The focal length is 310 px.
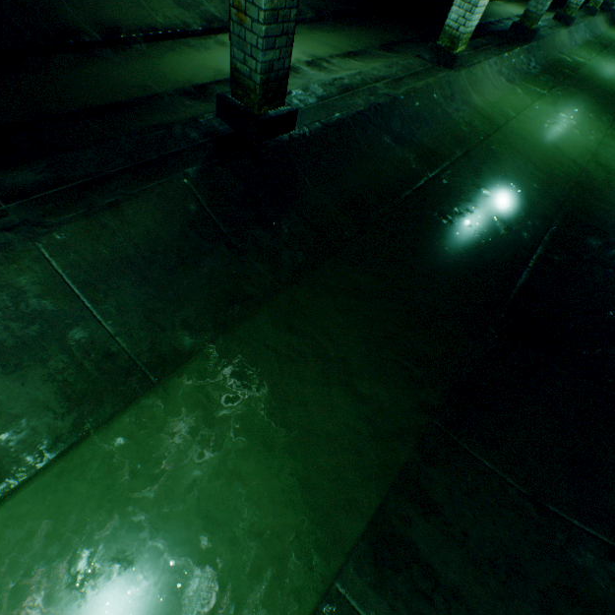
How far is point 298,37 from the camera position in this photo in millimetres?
6739

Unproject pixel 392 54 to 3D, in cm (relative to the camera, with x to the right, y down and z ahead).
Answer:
(183, -545, 681)

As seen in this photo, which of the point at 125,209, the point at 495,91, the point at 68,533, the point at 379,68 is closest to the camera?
the point at 68,533

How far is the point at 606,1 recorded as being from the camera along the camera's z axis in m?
16.1

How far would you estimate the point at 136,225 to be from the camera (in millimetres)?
2594

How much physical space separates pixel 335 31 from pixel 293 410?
29.0 feet

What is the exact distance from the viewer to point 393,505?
2054 mm

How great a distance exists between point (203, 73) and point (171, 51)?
79cm

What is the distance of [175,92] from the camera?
4322 mm

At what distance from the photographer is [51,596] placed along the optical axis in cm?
163

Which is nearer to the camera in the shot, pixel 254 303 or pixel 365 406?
pixel 365 406

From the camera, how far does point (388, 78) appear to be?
5187mm

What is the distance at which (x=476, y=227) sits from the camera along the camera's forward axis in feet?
13.7

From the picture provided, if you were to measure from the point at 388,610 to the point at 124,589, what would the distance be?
145cm

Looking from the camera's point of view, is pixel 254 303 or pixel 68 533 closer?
pixel 68 533

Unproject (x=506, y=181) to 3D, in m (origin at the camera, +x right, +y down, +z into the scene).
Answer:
(3.20, -2.02, 5.04)

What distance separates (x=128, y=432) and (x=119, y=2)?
6.99 meters

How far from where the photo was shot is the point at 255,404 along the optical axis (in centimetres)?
236

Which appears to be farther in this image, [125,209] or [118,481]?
[125,209]

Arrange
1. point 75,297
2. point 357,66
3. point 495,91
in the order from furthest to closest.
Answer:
1. point 495,91
2. point 357,66
3. point 75,297

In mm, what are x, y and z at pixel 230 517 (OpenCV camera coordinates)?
(-477, 1310, 1960)

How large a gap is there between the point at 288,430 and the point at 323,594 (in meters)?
0.93

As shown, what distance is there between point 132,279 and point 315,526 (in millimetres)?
2216
